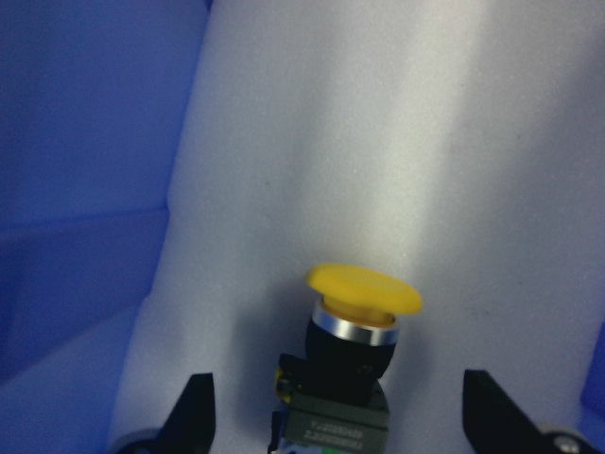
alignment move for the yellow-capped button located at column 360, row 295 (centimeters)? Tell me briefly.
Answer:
Just 0.8 cm right and 3.5 cm up.
